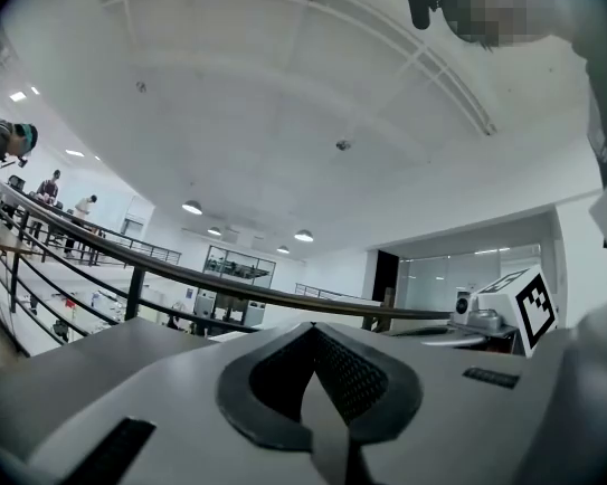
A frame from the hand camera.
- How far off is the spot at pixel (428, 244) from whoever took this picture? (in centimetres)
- 330.2 cm
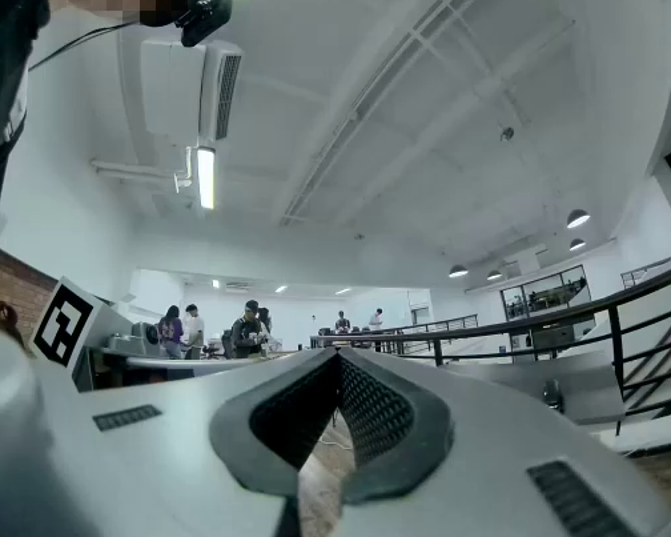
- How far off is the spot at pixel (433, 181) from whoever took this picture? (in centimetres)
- 355.2 cm
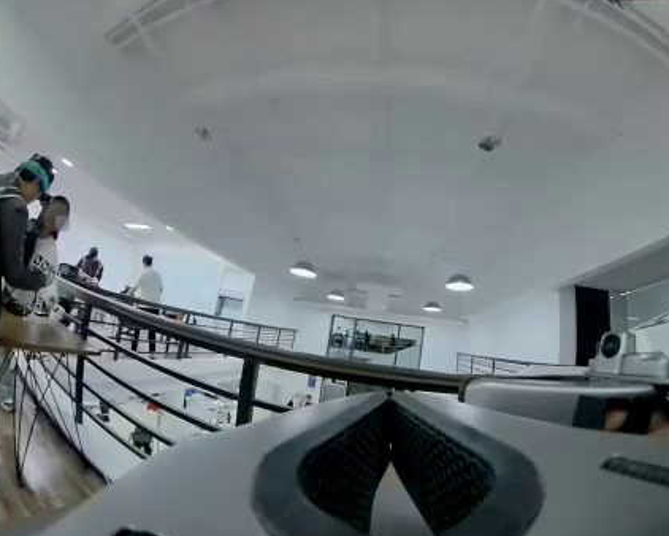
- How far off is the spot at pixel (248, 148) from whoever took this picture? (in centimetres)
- 369.9 cm
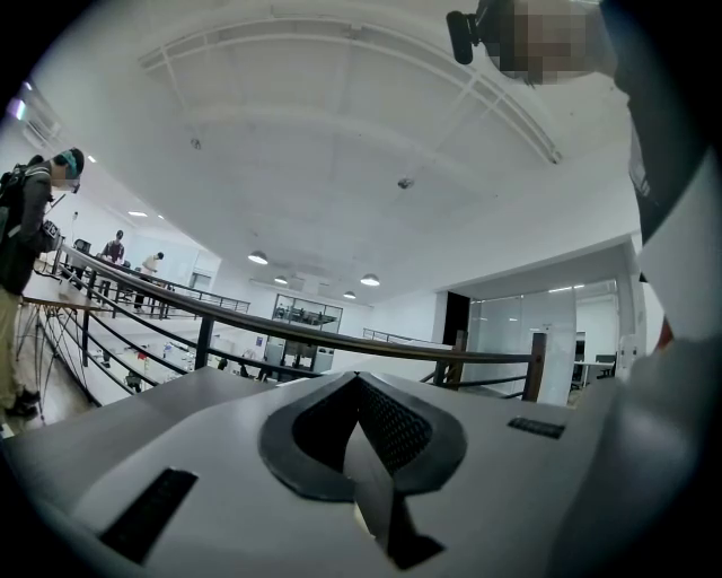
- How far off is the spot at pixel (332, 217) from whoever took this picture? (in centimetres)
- 412.8 cm
